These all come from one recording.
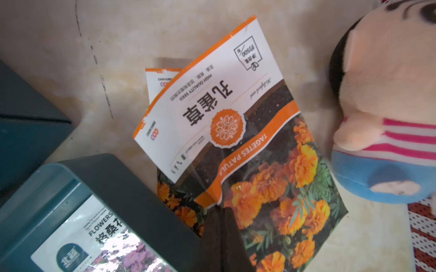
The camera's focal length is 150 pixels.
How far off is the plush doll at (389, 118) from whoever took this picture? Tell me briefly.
Estimated at 130 mm.
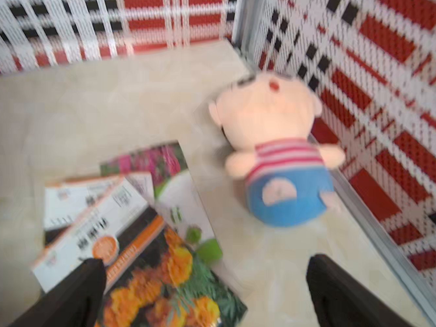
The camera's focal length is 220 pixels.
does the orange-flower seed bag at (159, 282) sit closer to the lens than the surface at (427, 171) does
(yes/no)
yes
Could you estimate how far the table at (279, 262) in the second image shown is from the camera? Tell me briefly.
Maybe 242 mm.
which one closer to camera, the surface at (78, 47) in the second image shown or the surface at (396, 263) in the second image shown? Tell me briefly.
The closer one is the surface at (396, 263) in the second image shown.
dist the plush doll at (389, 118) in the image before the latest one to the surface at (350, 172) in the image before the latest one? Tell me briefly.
My estimate is 53 mm.
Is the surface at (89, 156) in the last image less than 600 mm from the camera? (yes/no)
yes
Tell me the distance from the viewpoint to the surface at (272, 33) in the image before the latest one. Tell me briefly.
That's 180 mm.
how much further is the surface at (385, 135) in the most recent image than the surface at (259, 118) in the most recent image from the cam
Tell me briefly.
67 mm farther.
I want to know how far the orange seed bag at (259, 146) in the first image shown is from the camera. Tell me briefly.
Roughly 107 mm from the viewpoint.
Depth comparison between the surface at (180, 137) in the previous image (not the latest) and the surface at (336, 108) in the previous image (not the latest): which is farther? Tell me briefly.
It's the surface at (336, 108) in the previous image (not the latest).
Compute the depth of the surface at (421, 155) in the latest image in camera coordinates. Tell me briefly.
The camera is 268 mm from the surface at (421, 155) in the latest image.
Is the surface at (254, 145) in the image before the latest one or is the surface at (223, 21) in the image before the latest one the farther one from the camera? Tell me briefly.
I think the surface at (223, 21) in the image before the latest one.
